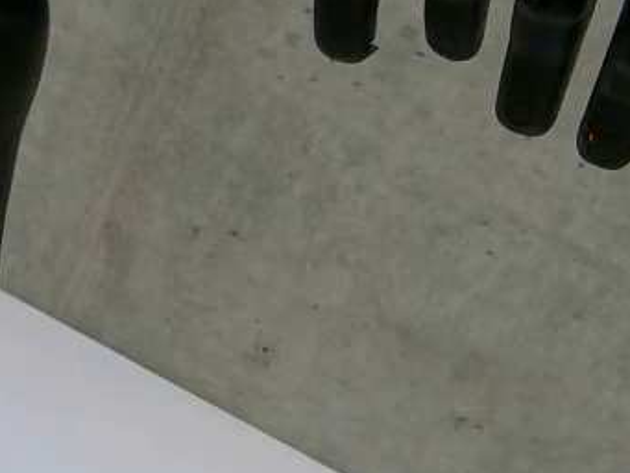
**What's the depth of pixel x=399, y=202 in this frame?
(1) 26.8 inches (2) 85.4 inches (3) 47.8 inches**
(1)

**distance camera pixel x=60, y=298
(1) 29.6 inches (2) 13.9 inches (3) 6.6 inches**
(1)

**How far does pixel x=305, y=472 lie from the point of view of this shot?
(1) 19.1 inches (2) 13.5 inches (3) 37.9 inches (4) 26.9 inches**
(4)

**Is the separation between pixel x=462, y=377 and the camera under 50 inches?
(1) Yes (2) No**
(1)

